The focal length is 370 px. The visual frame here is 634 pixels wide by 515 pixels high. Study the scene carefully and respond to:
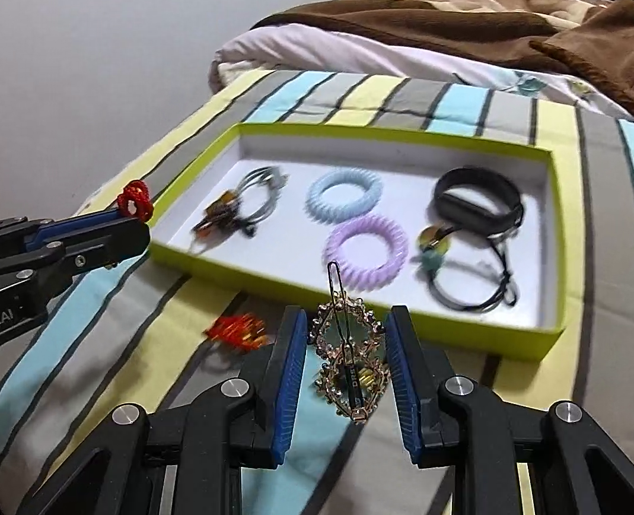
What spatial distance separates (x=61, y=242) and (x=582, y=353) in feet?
0.832

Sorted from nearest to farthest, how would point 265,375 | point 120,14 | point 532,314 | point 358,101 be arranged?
point 265,375 < point 532,314 < point 358,101 < point 120,14

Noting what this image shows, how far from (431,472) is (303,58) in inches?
26.65

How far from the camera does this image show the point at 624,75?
369 millimetres

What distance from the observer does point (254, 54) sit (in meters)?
0.673

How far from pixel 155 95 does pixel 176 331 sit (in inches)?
50.84

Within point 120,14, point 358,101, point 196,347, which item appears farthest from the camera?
point 120,14

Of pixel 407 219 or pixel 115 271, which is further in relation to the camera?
pixel 115 271

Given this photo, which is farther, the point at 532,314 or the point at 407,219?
the point at 407,219

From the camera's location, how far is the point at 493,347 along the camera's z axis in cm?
16.5

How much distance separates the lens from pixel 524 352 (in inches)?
6.23

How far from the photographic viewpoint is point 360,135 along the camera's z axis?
0.920 ft

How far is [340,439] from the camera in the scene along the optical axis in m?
0.161

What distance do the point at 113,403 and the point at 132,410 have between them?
16.0 cm

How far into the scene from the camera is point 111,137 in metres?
1.146

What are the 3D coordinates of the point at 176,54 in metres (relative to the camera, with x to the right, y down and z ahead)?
(-0.555, -0.758, 1.168)

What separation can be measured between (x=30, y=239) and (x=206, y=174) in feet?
0.608

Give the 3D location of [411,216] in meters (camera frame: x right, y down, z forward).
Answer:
(0.064, -0.027, 0.243)

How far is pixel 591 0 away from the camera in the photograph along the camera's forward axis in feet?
2.908

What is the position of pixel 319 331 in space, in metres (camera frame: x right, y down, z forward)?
(0.001, 0.026, 0.125)

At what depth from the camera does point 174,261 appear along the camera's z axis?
24.3 centimetres

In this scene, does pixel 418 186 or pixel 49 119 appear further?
pixel 49 119

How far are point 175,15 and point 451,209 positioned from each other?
136.4 cm
